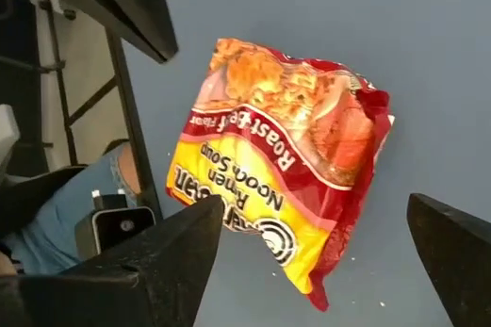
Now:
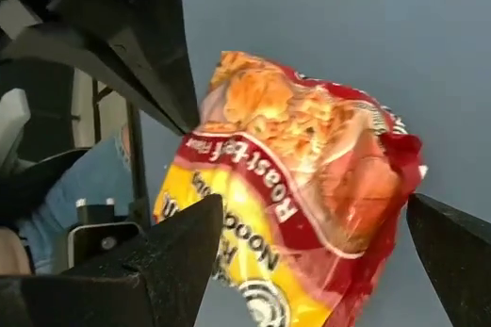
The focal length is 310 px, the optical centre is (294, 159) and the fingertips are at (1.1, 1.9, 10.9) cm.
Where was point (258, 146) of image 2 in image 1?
[259, 113]
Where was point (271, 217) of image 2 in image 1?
[275, 168]
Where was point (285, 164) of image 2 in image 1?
[282, 125]
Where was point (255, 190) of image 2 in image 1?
[259, 149]
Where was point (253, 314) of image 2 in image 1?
[266, 242]
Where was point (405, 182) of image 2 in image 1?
[378, 126]
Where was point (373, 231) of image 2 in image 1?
[357, 167]
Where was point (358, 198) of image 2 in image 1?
[343, 140]
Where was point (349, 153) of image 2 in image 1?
[333, 109]
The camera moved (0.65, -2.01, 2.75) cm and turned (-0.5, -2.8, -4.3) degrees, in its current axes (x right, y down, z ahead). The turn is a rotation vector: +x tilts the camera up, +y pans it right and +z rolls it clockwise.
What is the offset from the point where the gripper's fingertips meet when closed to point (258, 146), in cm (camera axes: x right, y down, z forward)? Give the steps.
In image 1: (259, 113)
Lens distortion: small
Corrected for the turn = (259, 113) rotated by (0.5, 2.8, 4.3) degrees = (278, 109)
Shift in y = 109 - 146 = -37 px
Pixels from centre = 109 - 159 = -50 px
Depth = (focal length · move down - pixels from centre · move ahead) / shift = (310 · (-2.01) - (-50) · 2.75) / (-37) = (-623.1 - (-137.5)) / (-37) = -485.6 / (-37) = 13.1 cm
Right of the camera = (x - centre x) · depth / focal length = (258 - 294) · 13.1 / 310 = -1.5 cm
Down from the camera = (y - centre y) · depth / focal length = (146 - 159) · 13.1 / 310 = -0.5 cm
Offset = (right, down, depth) - fingertips = (-1.5, -0.5, 13.1) - (1.1, 1.9, 10.9) = (-2.6, -2.4, 2.2) cm
Would the fingertips close on that exact spot? no
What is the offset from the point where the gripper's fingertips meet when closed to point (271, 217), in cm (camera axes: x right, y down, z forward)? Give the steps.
In image 1: (275, 168)
Lens distortion: small
Corrected for the turn = (275, 168) rotated by (0.5, 2.8, 4.3) degrees = (290, 164)
Shift in y = 164 - 217 = -53 px
Pixels from centre = 164 - 159 = 5 px
Depth = (focal length · move down - pixels from centre · move ahead) / shift = (310 · (-2.01) - 5 · 2.75) / (-53) = (-623.1 - 13.75) / (-53) = -636.85 / (-53) = 12.0 cm
Right of the camera = (x - centre x) · depth / focal length = (271 - 294) · 12.0 / 310 = -0.9 cm
Down from the camera = (y - centre y) · depth / focal length = (217 - 159) · 12.0 / 310 = 2.2 cm
Offset = (right, down, depth) - fingertips = (-0.9, 2.2, 12.0) - (1.1, 1.9, 10.9) = (-2.0, 0.3, 1.1) cm
Would the fingertips close on that exact spot? maybe
